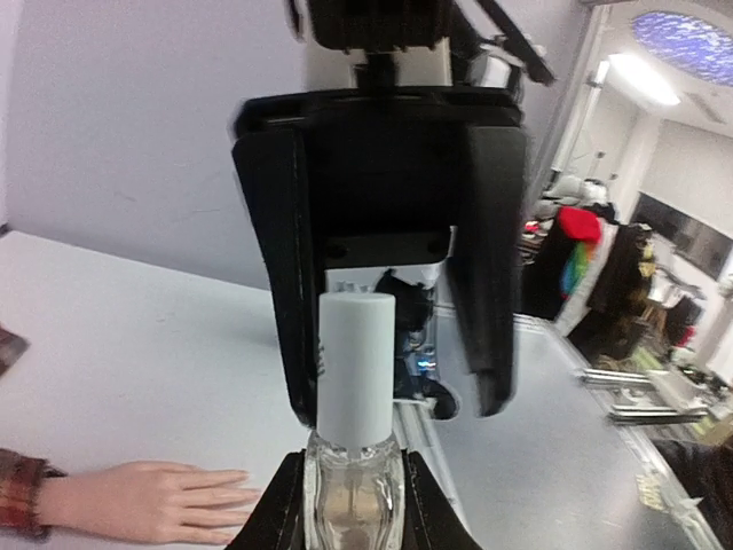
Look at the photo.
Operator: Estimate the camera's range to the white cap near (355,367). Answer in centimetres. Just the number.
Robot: 8
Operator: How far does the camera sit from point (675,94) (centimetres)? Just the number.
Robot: 301
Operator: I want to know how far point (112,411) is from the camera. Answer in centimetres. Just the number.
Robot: 36
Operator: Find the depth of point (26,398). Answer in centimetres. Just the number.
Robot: 32
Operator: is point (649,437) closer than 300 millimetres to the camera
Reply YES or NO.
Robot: NO.
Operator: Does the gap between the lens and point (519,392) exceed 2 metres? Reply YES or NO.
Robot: NO.
